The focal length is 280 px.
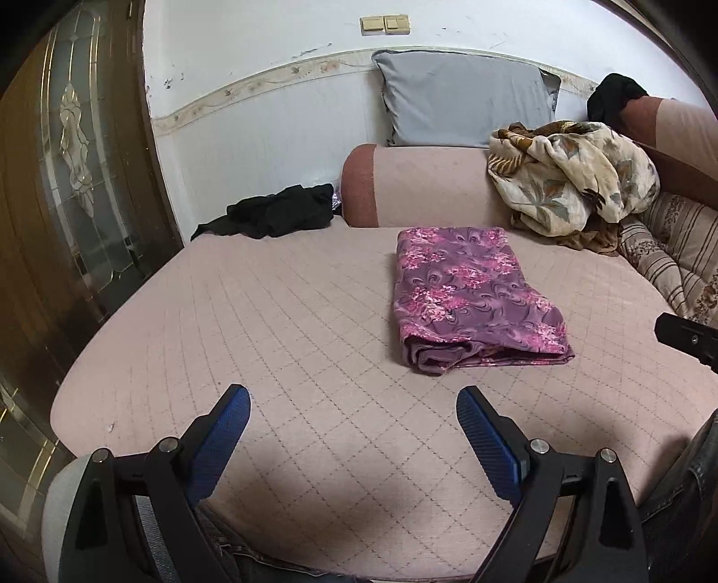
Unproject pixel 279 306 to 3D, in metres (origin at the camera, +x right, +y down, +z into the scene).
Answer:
(-0.122, -0.003, 0.437)

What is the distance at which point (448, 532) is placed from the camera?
0.156 m

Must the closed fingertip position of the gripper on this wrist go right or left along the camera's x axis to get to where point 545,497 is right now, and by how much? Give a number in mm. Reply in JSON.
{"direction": "right", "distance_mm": 48}

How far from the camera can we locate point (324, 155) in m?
0.917

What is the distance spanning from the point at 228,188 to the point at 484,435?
4.132 ft

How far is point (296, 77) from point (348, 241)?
74.3 centimetres

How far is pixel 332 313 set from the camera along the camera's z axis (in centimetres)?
40.9

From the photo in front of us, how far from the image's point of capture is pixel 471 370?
0.290m

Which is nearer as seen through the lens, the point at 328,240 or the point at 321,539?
the point at 321,539

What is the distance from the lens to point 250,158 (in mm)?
949

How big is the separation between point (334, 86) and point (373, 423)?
3.442ft

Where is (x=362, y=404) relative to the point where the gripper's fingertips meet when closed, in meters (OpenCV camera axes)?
(0.009, 0.064, 0.140)

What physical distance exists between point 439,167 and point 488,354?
583mm

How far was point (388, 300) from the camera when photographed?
0.423m

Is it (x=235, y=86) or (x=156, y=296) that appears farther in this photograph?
(x=235, y=86)

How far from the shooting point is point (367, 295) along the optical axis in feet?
1.443

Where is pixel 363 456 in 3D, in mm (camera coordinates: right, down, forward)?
(8, 133, 222)

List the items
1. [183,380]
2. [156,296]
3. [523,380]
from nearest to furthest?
[523,380] < [183,380] < [156,296]

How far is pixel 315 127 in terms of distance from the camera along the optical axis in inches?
33.72

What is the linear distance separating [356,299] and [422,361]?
180 millimetres

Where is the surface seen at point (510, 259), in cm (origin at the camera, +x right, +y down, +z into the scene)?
(26.2, -8.2, 40.2)

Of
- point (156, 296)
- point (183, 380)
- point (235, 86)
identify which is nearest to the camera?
point (183, 380)

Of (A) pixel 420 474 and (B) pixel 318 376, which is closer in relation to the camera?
(A) pixel 420 474

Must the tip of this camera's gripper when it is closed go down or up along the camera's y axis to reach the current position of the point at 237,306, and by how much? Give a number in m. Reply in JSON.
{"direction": "up", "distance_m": 0.037}

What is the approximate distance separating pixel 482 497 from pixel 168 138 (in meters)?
1.556

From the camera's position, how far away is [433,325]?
0.316 meters

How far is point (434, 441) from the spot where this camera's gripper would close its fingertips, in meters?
0.148
